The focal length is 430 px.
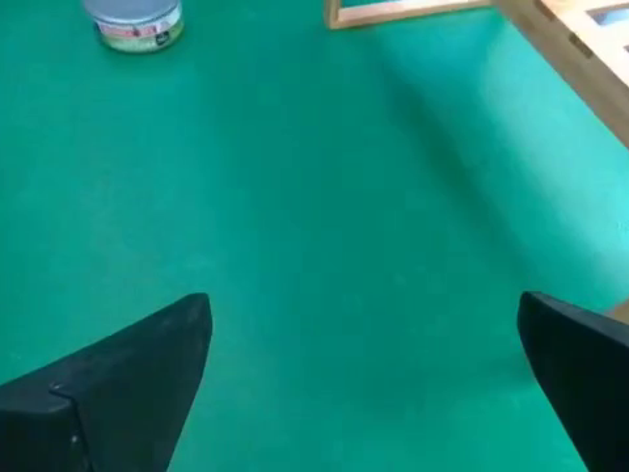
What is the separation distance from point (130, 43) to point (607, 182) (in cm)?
45.7

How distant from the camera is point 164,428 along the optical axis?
3.29 inches

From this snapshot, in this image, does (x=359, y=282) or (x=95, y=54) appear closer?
(x=359, y=282)

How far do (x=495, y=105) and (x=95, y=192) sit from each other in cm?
37.2

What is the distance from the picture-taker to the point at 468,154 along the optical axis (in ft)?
1.244

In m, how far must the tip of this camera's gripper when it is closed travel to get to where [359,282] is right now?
0.198

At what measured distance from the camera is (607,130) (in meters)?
0.411

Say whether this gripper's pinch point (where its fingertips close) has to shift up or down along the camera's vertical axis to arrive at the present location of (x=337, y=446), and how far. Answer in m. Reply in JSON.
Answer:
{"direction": "down", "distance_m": 0.105}

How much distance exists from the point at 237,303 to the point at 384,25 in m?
0.358

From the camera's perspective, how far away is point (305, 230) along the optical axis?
12.77 inches

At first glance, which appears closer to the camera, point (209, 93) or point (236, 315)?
point (236, 315)

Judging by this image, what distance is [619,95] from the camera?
0.570 ft

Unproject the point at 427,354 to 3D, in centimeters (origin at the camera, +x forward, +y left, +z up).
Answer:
(28.1, -7.6, -7.9)

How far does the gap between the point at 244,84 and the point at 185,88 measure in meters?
0.054

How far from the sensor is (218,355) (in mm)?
271

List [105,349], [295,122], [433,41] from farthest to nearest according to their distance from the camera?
[433,41]
[295,122]
[105,349]

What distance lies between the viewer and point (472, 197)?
35.4 centimetres

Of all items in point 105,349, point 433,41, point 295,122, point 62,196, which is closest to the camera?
point 105,349

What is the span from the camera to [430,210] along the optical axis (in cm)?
34.3

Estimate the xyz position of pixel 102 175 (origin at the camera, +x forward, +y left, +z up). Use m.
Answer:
(0.337, 0.166, 0.048)

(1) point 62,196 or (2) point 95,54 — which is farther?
(2) point 95,54

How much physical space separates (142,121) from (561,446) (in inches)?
15.56

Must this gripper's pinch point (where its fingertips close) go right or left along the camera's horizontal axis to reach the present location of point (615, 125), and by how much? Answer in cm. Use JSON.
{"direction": "right", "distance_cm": 11.6}

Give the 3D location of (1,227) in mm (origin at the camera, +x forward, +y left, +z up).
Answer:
(307, 223, 6)

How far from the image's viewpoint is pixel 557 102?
42.7cm

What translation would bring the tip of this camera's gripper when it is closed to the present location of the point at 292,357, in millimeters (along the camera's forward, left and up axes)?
(165, 28, -59)

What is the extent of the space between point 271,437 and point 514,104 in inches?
14.91
